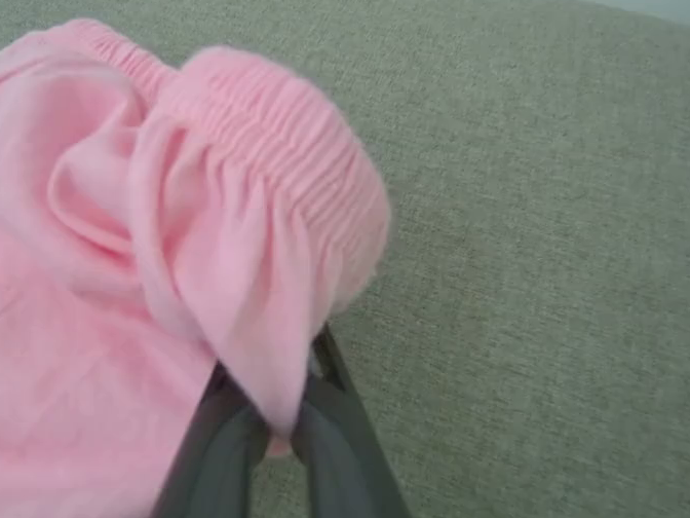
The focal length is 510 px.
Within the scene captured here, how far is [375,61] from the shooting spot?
22.6cm

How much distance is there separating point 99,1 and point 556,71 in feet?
0.72

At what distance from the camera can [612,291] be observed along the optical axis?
0.588ft

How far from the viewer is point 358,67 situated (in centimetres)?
22.3

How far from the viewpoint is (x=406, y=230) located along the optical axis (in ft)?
0.60

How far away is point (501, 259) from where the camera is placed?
0.18m

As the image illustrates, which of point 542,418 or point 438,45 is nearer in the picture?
point 542,418

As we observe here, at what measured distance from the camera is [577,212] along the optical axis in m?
0.19

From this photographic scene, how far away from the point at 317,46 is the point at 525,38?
9.7 centimetres

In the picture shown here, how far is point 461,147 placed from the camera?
20.4 centimetres

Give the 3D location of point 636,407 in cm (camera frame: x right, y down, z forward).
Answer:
(8.6, 4.4, 16.2)

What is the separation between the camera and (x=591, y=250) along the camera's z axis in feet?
0.61

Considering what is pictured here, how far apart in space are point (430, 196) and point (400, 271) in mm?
34

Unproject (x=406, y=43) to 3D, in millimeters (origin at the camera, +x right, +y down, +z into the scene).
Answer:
(27, -98, 234)

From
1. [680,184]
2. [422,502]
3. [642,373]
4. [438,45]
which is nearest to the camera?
[422,502]

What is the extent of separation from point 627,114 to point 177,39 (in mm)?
198

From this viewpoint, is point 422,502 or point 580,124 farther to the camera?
point 580,124

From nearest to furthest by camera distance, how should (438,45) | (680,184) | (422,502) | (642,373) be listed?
1. (422,502)
2. (642,373)
3. (680,184)
4. (438,45)

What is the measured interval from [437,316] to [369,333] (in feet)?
0.08

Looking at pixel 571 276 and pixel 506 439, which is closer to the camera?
pixel 506 439

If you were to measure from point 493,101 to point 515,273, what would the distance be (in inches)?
3.22

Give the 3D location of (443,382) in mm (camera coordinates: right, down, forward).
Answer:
(29, 37, 159)

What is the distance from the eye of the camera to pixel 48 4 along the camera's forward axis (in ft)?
0.76
